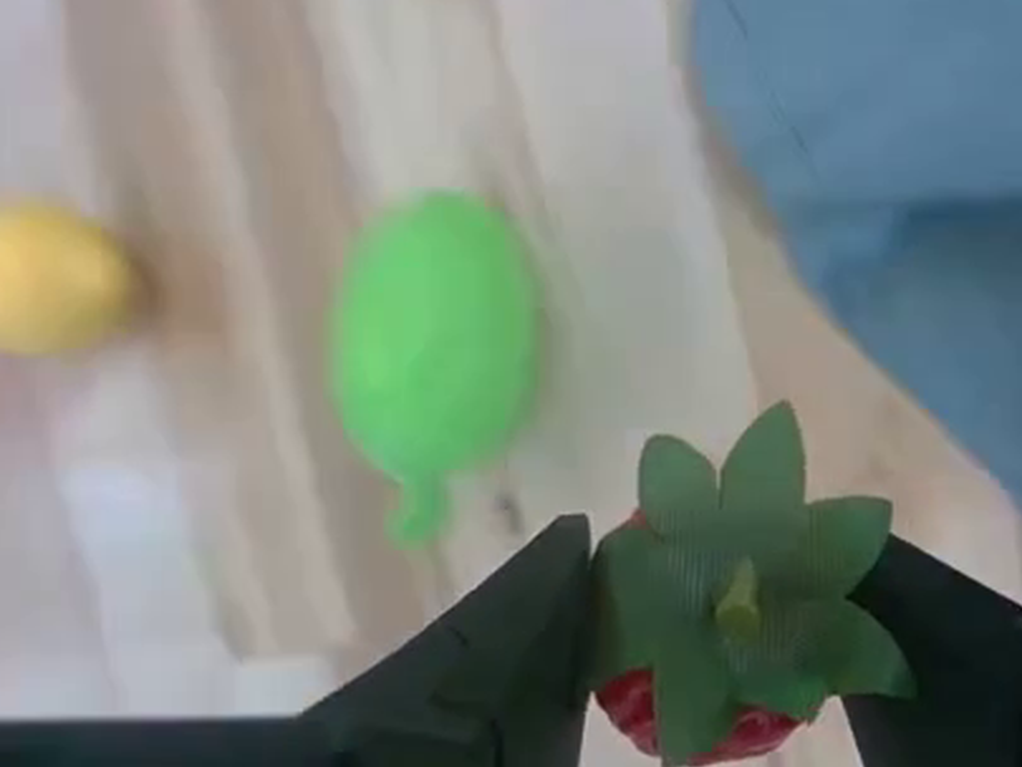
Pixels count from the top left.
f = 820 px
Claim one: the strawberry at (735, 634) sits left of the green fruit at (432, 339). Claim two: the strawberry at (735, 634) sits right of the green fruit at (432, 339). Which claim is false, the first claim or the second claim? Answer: the first claim
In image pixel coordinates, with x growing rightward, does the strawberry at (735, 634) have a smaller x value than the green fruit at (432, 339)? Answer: no
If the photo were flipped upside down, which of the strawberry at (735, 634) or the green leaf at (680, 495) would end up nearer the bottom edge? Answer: the green leaf
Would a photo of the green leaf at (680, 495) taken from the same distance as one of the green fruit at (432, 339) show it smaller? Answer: yes
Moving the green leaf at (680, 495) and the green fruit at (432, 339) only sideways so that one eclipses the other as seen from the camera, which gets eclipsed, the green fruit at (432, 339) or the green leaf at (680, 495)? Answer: the green fruit
